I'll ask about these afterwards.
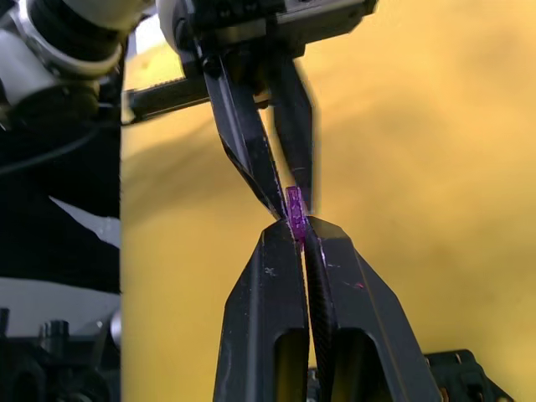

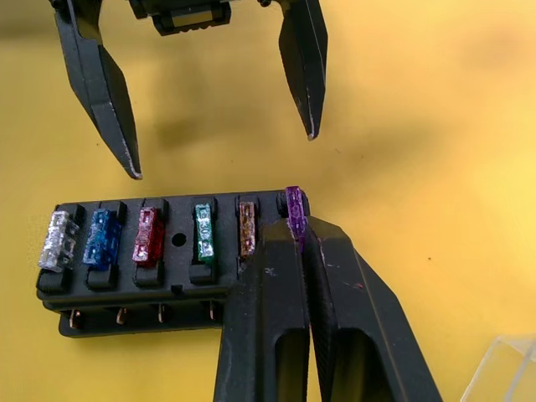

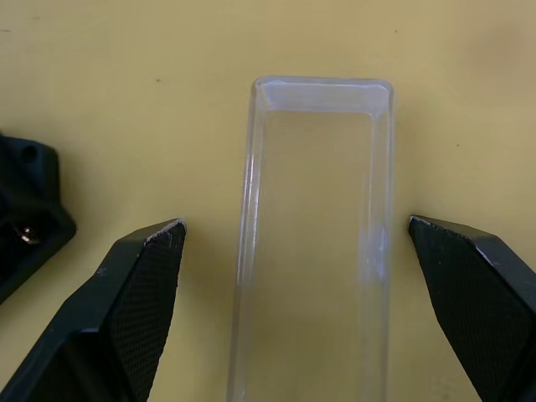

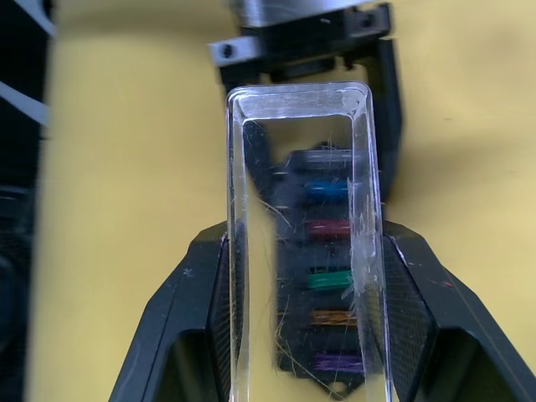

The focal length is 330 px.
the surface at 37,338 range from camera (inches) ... 7
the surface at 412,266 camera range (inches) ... 3
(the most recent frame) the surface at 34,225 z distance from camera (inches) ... 7
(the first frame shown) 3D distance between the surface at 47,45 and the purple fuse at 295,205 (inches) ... 9
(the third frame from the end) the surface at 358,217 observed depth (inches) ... 6
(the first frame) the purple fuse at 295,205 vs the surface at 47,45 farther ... surface at 47,45
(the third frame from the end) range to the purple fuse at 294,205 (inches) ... 4
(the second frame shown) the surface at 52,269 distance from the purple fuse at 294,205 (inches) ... 3
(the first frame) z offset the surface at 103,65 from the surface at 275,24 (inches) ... 5
